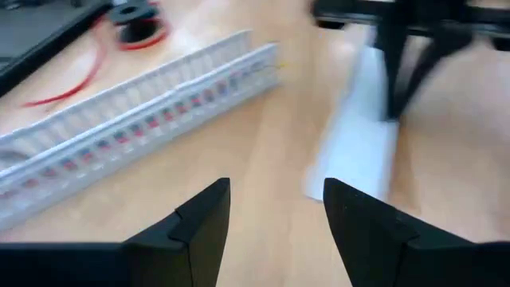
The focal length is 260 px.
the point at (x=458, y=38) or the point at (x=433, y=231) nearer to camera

point at (x=433, y=231)

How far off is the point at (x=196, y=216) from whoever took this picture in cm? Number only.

7.1

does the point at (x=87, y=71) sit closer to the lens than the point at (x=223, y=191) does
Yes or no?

No

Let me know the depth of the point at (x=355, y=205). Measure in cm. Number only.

8.0

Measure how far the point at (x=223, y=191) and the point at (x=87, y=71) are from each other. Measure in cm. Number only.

35.3

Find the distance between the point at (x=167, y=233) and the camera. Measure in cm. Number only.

6.2

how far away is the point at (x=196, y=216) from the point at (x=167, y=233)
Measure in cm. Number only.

1.1

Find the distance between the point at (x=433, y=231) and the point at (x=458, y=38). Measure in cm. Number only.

19.4

